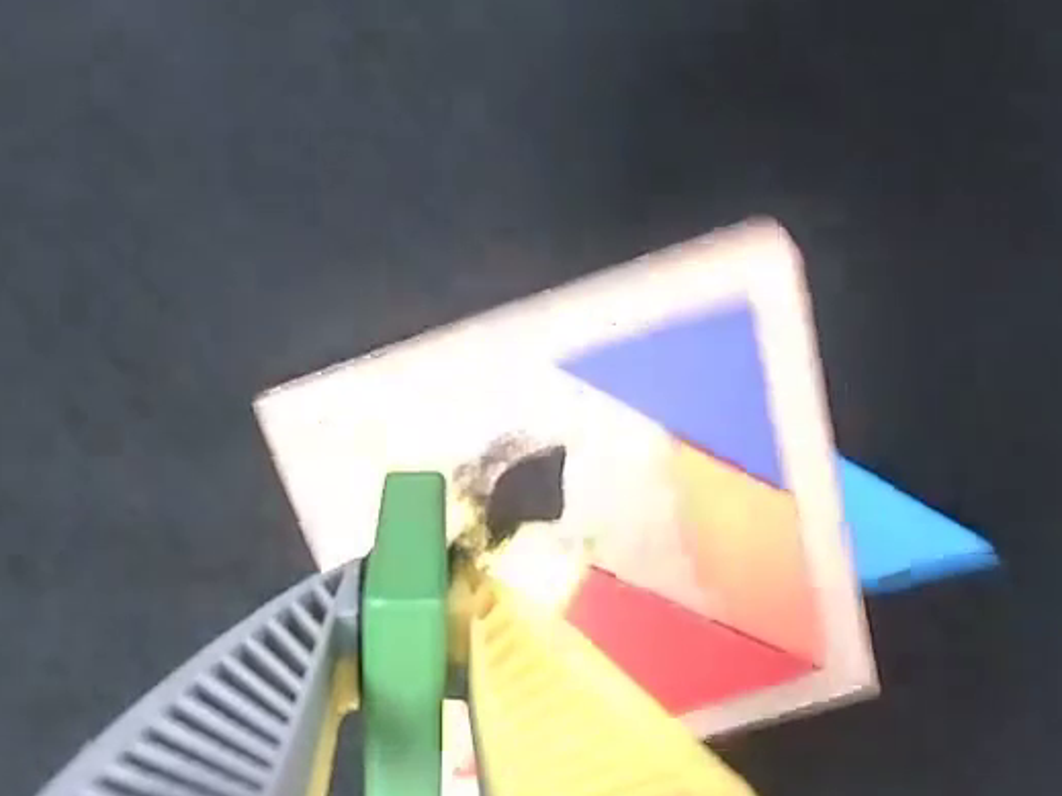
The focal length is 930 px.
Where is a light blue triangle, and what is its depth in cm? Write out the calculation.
Position in the image: (909, 547)
Edges: (871, 591), (921, 505)
Apparent span = √((921 − 871)² + (591 − 505)²) = 99 px
Real span ≈ 2.4 cm
Distance from the camera = focal length × real span / apparent span = 930 × 2.4 / 99 = 22.5 cm
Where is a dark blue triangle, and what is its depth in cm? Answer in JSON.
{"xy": [690, 373], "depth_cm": 20.6}
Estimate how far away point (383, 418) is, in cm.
20.9
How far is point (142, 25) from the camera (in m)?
0.188
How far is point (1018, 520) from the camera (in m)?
0.225
